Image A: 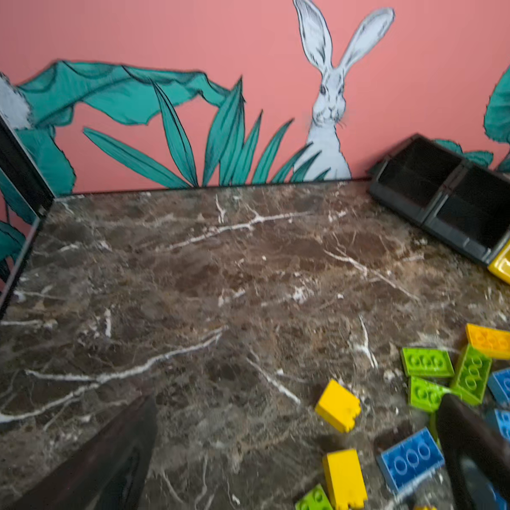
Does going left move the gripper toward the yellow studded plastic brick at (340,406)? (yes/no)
no

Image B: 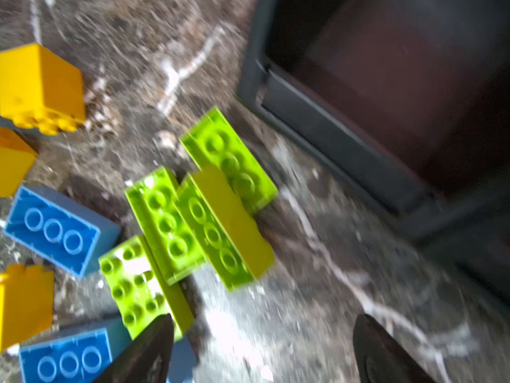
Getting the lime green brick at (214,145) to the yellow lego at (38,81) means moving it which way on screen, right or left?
left

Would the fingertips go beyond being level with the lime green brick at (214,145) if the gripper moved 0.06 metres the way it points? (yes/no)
no

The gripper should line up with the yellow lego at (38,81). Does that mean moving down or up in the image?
up

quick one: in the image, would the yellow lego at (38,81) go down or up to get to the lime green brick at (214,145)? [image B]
down

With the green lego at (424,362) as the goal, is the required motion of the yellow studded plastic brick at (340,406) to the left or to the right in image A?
right

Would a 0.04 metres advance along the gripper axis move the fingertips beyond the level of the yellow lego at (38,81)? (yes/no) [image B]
no

